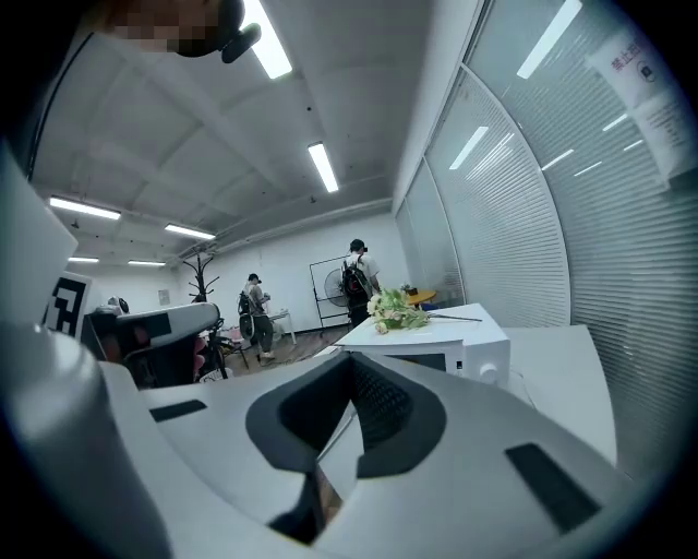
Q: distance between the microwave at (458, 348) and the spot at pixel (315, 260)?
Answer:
423 cm
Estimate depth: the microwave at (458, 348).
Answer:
33 cm
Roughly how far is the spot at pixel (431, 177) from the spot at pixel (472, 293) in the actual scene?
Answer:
136 cm
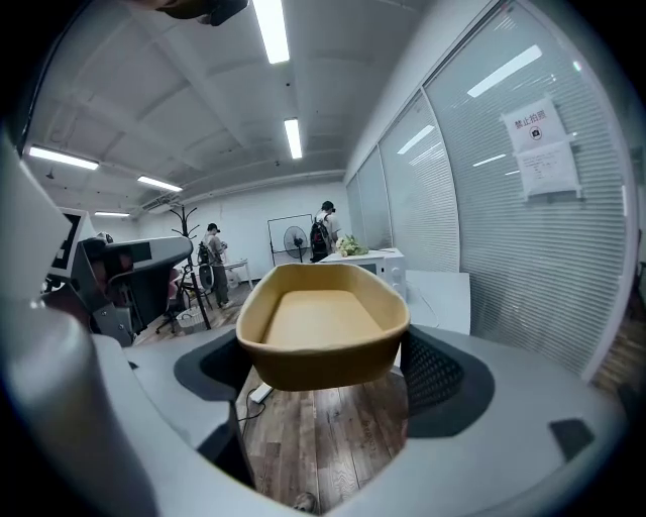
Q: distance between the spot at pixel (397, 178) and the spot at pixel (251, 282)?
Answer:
442 cm
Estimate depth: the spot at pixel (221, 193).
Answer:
382 cm
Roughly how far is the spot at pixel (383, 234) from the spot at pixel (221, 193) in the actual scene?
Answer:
448 cm
